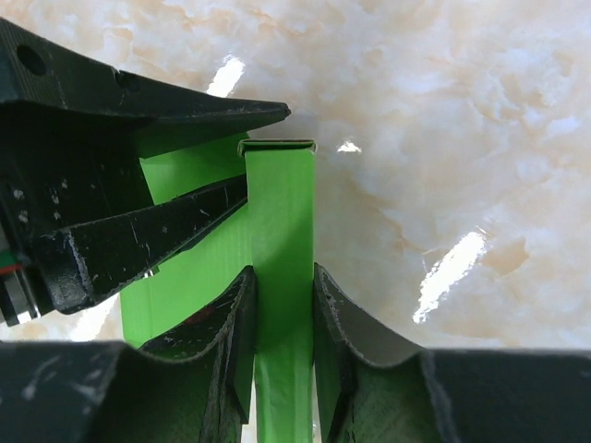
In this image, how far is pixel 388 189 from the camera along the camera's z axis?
0.188 meters

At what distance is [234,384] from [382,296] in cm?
13.7

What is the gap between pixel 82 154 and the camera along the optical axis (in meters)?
0.125

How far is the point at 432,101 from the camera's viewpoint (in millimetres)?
175

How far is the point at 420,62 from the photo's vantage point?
0.570ft

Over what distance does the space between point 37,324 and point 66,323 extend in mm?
28

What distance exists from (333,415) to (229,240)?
15.1cm

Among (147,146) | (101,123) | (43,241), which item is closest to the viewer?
(43,241)

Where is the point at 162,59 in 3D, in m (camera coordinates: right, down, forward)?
(-0.077, -0.095, 0.207)

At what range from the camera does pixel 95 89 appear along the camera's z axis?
0.360ft

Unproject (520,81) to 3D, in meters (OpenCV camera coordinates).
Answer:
(0.104, -0.066, 0.165)

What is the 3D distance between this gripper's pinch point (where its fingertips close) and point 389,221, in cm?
7.1

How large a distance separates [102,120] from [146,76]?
0.378 feet

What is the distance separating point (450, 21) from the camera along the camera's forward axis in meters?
0.168

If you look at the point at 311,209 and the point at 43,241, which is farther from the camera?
the point at 311,209

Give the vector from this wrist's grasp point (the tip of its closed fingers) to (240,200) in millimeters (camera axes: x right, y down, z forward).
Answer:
(-19, -30, 0)

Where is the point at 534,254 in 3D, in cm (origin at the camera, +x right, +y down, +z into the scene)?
(11.7, 1.5, 17.5)

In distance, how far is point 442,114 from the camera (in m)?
0.175

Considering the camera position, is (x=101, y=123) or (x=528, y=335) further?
(x=528, y=335)

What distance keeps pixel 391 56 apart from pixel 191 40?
11.0cm

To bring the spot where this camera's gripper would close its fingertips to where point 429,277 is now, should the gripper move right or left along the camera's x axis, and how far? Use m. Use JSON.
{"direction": "right", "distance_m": 0.074}

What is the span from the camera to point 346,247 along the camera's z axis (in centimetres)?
19.8

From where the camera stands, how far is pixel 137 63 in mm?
211

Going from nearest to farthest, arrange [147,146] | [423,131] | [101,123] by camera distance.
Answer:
1. [101,123]
2. [147,146]
3. [423,131]

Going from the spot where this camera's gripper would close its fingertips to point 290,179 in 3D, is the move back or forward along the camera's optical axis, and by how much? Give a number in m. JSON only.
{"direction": "back", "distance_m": 0.029}

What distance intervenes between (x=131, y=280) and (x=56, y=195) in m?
0.034

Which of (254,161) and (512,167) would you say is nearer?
(254,161)
